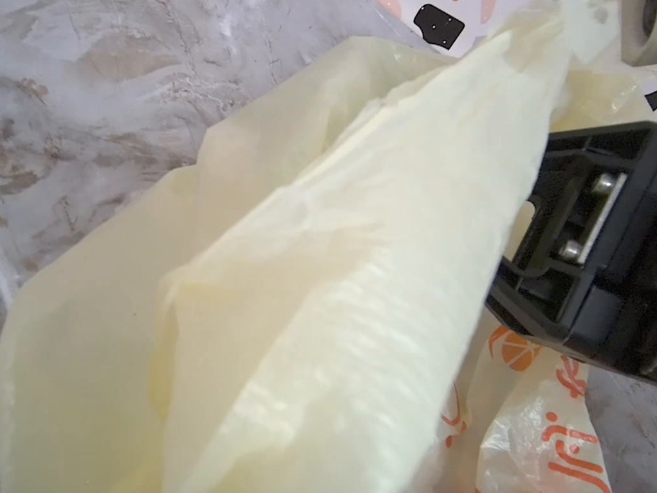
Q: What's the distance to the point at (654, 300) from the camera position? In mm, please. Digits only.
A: 133
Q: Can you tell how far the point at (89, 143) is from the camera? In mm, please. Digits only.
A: 180
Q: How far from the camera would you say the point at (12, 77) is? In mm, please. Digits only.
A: 167
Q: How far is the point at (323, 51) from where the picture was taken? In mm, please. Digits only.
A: 343
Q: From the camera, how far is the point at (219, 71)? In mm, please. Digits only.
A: 256
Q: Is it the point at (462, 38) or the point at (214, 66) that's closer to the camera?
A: point at (214, 66)
